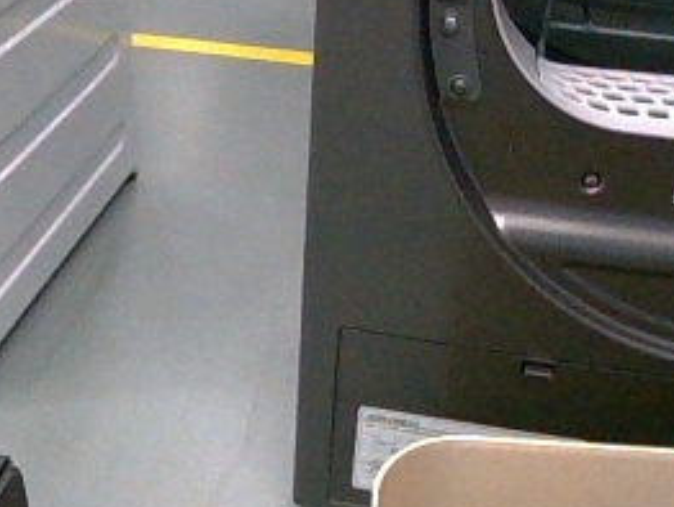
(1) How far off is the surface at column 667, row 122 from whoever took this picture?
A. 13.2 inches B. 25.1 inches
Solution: B. 25.1 inches
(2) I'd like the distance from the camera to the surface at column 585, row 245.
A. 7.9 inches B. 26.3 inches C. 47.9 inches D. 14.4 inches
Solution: B. 26.3 inches
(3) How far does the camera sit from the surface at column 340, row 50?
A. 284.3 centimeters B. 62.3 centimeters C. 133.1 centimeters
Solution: B. 62.3 centimeters
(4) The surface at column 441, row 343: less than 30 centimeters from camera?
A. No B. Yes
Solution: A. No
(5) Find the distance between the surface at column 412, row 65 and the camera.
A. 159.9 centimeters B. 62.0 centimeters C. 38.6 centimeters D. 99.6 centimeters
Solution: B. 62.0 centimeters
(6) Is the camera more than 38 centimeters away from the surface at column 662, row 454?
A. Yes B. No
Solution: A. Yes
